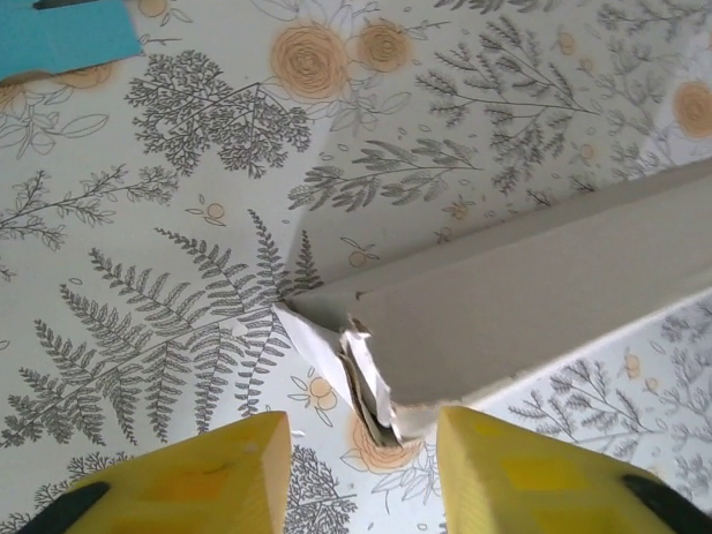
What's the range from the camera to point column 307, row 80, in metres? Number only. 0.230
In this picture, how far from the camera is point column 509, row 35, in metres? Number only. 0.263
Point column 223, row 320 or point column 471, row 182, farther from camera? point column 471, row 182
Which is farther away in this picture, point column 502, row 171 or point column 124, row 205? point column 502, row 171
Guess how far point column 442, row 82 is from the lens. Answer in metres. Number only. 0.250
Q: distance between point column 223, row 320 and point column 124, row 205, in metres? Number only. 0.069
